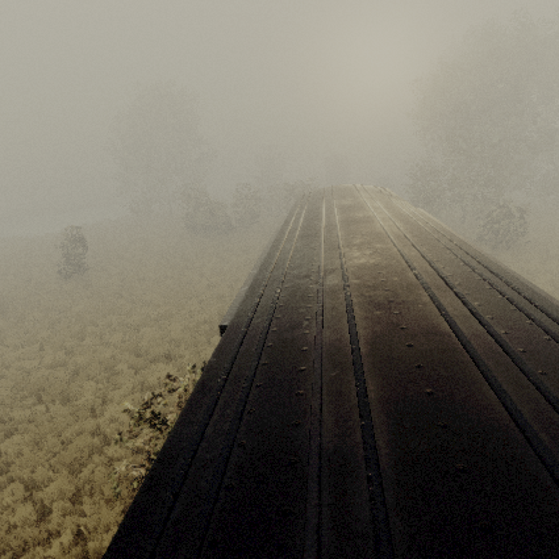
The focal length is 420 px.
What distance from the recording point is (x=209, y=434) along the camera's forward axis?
272 centimetres

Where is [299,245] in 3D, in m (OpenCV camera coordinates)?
(0.35, -0.61, 7.57)

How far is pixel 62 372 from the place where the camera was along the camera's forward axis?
14.2m

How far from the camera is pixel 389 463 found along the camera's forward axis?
83.2 inches

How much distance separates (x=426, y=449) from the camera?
7.14 feet

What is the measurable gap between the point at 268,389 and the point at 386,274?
8.57ft

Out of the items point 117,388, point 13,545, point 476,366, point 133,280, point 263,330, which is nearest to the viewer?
point 476,366

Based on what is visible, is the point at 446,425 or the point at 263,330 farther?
the point at 263,330

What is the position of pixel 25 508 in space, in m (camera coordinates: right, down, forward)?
(-5.49, 4.95, 8.98)

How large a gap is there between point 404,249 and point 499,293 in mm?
1901

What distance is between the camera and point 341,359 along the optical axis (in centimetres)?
323

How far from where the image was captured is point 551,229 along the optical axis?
1161 inches

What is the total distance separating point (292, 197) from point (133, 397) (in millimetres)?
28302

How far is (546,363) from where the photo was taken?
3.06 meters

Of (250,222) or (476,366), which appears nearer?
(476,366)

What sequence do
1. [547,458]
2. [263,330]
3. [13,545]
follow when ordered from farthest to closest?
[13,545] > [263,330] > [547,458]

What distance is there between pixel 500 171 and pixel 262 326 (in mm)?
32738

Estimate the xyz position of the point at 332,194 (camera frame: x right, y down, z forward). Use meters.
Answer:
(1.71, -2.79, 13.82)

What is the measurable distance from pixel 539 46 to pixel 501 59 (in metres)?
3.61

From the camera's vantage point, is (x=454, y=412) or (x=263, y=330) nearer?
(x=454, y=412)

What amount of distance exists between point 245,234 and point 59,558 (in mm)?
30231

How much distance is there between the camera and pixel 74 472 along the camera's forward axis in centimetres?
1030
